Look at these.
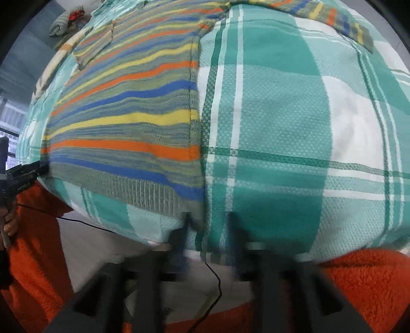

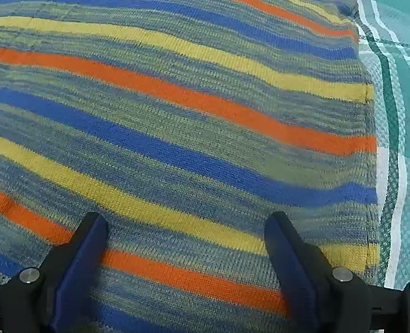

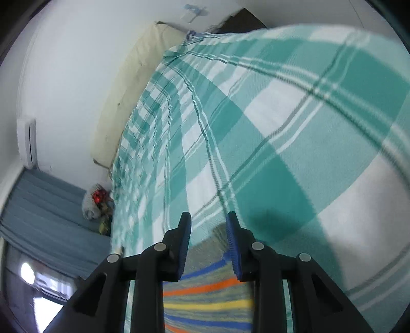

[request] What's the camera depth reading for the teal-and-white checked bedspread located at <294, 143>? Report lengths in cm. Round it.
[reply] About 14 cm from the camera.
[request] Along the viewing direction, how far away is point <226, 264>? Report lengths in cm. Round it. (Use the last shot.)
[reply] It's about 16 cm away.
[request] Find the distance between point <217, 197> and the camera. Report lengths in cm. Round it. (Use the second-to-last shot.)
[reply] Its depth is about 10 cm.
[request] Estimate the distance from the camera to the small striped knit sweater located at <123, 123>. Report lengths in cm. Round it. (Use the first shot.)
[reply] Approximately 13 cm.
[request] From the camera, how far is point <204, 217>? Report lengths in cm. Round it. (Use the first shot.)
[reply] Close to 12 cm.
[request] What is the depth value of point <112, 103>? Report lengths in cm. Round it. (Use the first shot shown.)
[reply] Depth: 14 cm.
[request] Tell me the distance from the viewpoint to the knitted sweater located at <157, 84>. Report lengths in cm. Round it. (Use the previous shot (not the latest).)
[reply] Roughly 12 cm from the viewpoint.
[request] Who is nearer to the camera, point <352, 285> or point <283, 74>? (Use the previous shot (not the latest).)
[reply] I'd say point <352, 285>.
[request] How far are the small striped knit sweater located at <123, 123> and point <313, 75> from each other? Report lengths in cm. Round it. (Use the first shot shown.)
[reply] Close to 18 cm.
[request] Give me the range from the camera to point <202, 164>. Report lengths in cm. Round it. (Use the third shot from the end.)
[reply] I'd estimate 11 cm.
